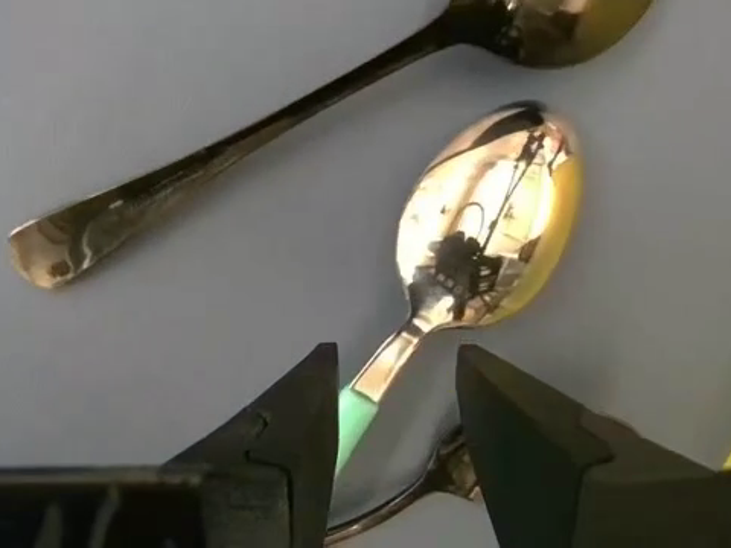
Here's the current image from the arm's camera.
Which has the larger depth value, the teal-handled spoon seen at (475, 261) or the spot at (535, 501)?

teal-handled spoon seen at (475, 261)

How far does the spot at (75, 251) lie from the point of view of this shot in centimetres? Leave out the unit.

12.2

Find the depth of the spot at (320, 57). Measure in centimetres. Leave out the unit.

11.6

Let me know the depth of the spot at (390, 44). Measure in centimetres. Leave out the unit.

11.7

